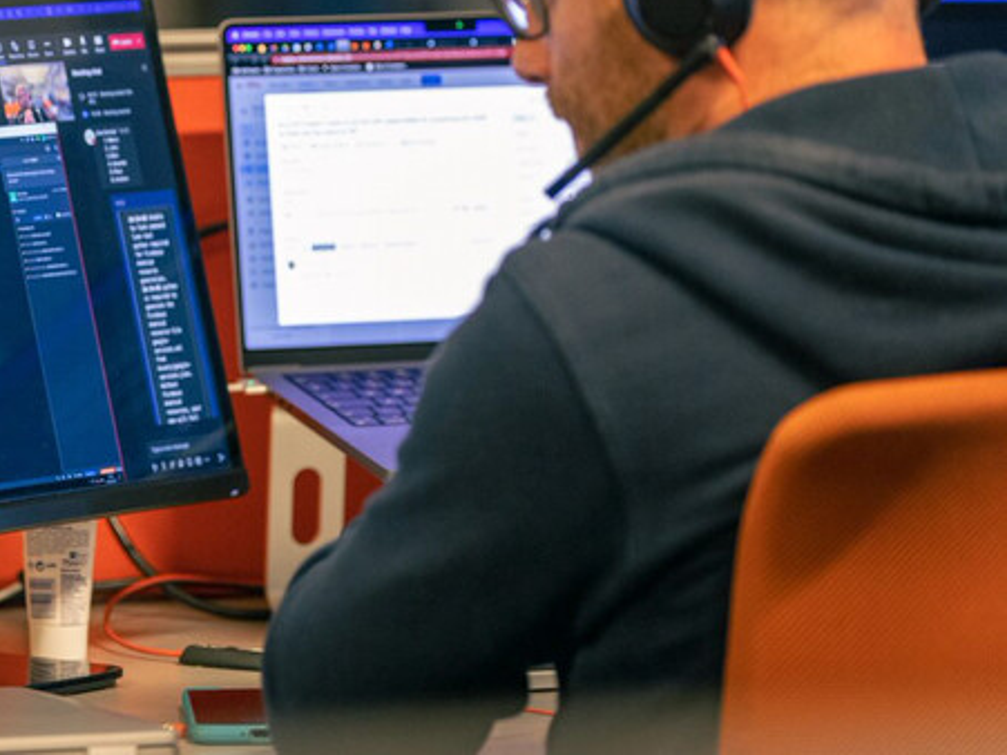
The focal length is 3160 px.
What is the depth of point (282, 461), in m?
2.363
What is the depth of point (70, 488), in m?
2.135
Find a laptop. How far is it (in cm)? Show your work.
Location: (371, 202)
Opposite edges: (327, 434), (411, 18)
Size in pixels = sqrt((411 - 327)**2 + (434 - 18)**2) = 424 px
Physical size ~ 32.4 cm
Distance from the camera = focal length * physical size / size in pixels = 3160 * 32.4 / 424 = 241.5 cm
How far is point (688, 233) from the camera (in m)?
1.627
